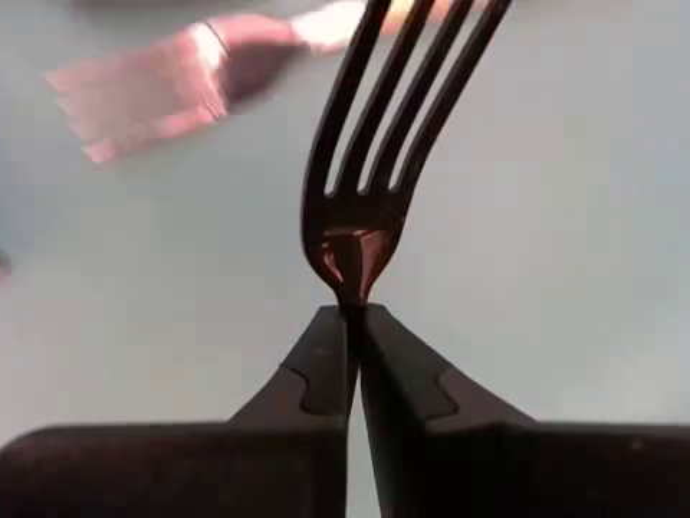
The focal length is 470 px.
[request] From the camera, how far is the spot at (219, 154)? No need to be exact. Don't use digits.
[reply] Sixteen centimetres
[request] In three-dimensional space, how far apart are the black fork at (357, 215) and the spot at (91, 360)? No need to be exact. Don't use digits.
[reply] Twelve centimetres
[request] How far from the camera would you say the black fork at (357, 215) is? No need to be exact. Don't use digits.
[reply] Eleven centimetres
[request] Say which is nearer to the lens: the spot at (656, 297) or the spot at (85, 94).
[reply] The spot at (85, 94)
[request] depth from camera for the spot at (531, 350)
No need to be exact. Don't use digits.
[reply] Twenty centimetres
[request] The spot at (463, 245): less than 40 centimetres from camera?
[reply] Yes
